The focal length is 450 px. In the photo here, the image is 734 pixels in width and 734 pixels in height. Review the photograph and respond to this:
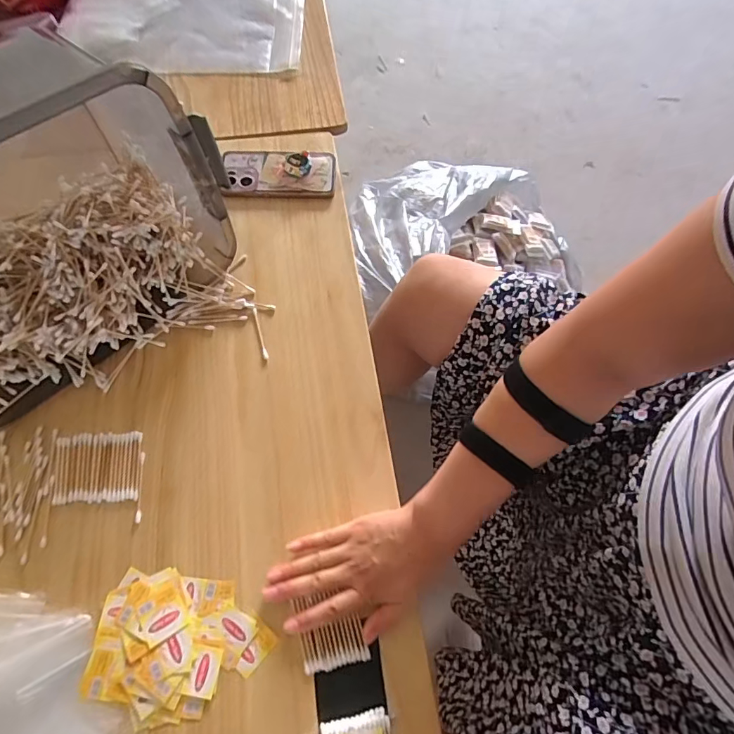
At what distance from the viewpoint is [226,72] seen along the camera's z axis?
759mm

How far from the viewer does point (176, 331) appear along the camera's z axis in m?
0.547

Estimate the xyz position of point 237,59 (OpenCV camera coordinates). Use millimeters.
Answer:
(-224, -531, 775)

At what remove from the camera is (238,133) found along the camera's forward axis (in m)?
0.704

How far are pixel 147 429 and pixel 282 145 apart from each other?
0.459 m

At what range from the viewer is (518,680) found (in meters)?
0.511

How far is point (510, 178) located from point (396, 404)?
2.187 ft

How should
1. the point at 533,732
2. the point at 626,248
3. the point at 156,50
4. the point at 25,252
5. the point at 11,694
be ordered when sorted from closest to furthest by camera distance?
the point at 11,694 → the point at 533,732 → the point at 25,252 → the point at 156,50 → the point at 626,248

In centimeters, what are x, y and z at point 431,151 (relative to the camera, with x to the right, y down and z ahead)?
(21.3, -71.4, 148.8)

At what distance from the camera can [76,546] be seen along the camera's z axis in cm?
45.1

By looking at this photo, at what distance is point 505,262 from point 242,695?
0.981 metres

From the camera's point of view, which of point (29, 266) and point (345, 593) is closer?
point (345, 593)

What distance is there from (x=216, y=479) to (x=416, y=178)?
96.3cm

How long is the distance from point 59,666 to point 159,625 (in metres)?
0.083

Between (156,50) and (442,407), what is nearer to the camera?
(442,407)

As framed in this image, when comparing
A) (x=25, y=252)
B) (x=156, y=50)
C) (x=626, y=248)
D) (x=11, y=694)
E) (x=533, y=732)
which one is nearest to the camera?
(x=11, y=694)

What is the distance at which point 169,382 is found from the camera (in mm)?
514

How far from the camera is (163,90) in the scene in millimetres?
398

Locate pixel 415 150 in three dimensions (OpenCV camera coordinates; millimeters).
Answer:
(160, -707, 1468)

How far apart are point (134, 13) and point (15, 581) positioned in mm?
915

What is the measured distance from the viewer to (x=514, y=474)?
1.263ft

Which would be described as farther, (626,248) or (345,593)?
(626,248)

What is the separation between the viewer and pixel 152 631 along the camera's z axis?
1.378ft
